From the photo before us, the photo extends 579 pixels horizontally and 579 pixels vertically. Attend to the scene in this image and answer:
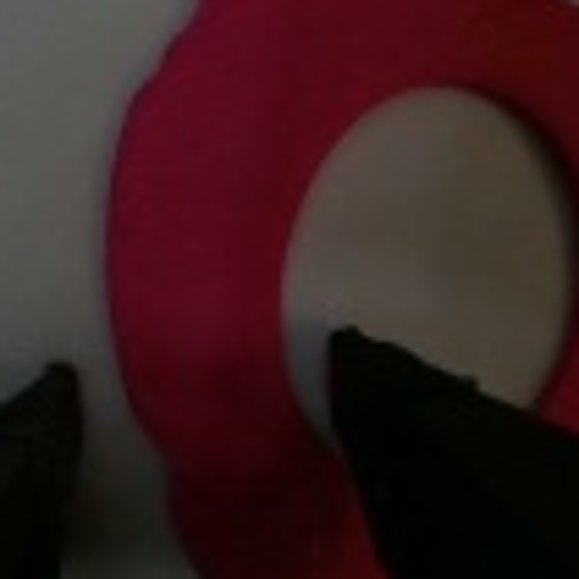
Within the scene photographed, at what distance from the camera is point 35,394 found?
0.125 metres

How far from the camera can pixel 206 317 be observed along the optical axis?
0.476ft

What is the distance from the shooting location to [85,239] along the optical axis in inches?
5.57

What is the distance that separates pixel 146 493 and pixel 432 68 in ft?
0.240

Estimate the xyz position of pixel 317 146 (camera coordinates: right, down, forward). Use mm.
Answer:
(4, -18, 145)

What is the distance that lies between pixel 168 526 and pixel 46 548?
3.2 centimetres

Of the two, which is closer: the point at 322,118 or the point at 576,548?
the point at 576,548

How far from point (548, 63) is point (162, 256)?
0.071 meters

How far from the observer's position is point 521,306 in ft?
0.524

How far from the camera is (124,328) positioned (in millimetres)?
143

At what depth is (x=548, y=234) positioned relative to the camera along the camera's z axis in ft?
0.522

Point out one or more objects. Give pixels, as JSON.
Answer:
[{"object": "red dough ring", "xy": [399, 234]}]

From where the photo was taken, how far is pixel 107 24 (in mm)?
137

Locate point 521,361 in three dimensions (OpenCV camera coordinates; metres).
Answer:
(0.041, 0.010, 0.161)

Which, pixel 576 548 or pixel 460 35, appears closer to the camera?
pixel 576 548

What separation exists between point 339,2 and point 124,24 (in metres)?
0.035

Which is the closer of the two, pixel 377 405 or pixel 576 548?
pixel 576 548

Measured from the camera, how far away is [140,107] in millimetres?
139
